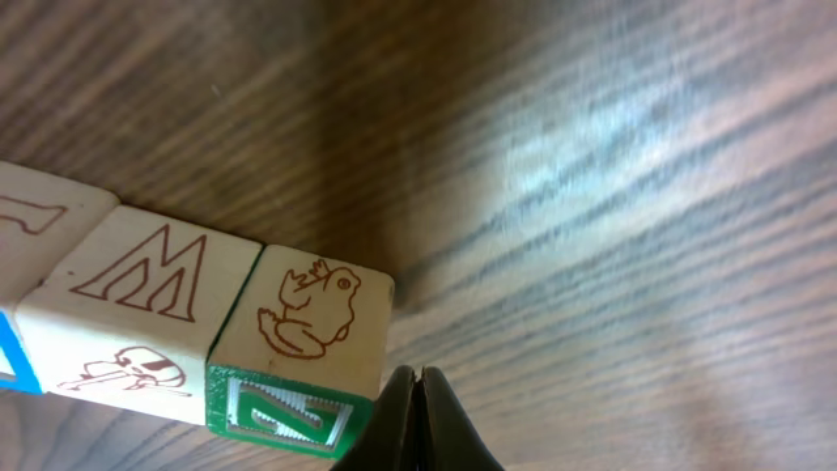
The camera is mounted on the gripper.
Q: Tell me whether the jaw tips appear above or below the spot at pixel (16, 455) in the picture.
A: above
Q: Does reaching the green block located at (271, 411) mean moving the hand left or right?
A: left
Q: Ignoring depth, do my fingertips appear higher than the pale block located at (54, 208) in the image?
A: no
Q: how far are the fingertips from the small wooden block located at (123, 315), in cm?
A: about 5.9 cm
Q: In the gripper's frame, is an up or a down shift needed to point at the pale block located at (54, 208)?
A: up
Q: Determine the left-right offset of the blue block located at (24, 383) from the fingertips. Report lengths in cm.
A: left 7.8 cm
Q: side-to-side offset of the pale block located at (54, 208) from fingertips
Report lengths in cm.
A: left 7.2 cm
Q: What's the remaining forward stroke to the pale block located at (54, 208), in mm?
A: about 6 mm
